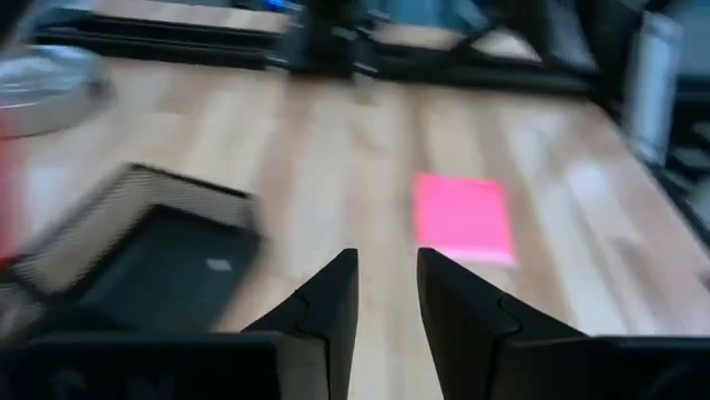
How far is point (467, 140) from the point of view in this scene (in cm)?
39.4

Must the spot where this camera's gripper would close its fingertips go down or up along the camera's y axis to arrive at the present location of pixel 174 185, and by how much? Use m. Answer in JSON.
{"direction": "up", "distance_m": 0.033}

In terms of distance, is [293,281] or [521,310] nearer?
[521,310]

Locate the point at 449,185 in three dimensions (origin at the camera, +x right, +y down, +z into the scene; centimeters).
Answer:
(8.5, -1.7, 33.0)

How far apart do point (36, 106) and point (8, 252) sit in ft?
0.510

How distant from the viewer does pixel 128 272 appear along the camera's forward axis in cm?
25.2

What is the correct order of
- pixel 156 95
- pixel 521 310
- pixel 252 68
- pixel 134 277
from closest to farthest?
pixel 521 310, pixel 134 277, pixel 156 95, pixel 252 68

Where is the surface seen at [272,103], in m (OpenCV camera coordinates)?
(-0.098, -0.115, 0.414)

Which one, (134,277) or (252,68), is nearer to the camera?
(134,277)

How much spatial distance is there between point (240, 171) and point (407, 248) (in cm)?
16.9

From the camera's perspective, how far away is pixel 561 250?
0.980ft

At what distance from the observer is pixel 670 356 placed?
0.035 m

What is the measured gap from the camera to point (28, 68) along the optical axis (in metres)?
0.341

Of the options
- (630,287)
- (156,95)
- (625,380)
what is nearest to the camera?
(625,380)

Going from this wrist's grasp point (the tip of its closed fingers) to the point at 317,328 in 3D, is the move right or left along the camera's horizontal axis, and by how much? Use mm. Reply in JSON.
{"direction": "left", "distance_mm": 17}

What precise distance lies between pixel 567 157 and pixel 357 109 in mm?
238

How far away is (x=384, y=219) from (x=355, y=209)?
27mm

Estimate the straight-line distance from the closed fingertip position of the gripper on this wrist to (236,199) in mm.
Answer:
174

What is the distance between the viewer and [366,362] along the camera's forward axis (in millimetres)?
225

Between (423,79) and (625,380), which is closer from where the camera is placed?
(625,380)

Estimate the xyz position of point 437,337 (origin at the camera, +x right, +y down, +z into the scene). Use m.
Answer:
(0.019, 0.032, 0.087)

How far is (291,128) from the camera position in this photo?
15.17 inches

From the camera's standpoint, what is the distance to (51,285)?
232 mm

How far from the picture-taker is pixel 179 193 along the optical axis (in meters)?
0.269

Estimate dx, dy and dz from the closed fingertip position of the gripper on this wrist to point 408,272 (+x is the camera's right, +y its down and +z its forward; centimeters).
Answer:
(2.9, 3.4, 16.4)

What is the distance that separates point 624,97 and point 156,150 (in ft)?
1.780

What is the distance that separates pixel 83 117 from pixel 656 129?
620 millimetres
